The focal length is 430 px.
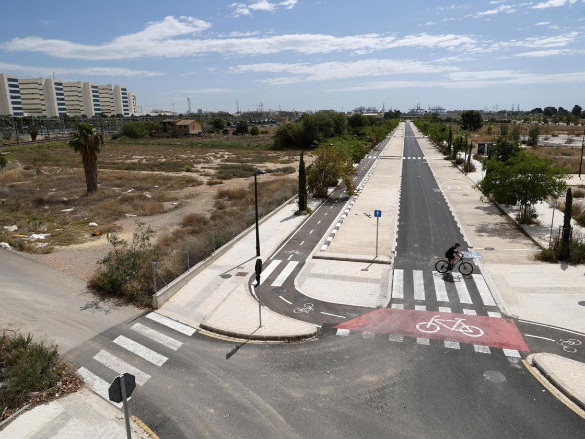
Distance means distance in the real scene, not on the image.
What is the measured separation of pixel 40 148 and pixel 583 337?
263 feet

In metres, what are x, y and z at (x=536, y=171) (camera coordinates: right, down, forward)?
(14.53, -2.85, 25.72)

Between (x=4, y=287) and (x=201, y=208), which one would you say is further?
(x=201, y=208)

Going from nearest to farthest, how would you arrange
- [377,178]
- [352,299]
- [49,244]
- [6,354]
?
[6,354] → [352,299] → [49,244] → [377,178]

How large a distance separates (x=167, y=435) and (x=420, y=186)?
1553 inches

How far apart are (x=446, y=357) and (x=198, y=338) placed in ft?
24.8

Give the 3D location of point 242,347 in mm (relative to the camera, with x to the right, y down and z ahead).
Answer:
(-1535, 3927, 13182)

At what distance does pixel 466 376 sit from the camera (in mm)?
11368

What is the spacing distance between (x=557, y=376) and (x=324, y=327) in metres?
6.62

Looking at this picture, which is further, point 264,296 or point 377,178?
point 377,178

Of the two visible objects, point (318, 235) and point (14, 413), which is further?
point (318, 235)

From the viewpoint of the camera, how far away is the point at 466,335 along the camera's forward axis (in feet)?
44.5

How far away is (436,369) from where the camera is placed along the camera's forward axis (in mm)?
11682

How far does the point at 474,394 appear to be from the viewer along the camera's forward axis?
10594mm

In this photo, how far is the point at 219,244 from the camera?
22.3m

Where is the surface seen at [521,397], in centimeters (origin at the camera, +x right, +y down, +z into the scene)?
(556, 434, 1048)

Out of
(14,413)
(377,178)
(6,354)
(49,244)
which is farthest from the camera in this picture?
(377,178)

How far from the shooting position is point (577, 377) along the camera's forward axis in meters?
11.3

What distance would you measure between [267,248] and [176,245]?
500 cm

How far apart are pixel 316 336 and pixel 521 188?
18785 mm

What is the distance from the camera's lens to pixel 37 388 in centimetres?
1080

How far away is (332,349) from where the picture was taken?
1287 cm

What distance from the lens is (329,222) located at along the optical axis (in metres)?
28.9
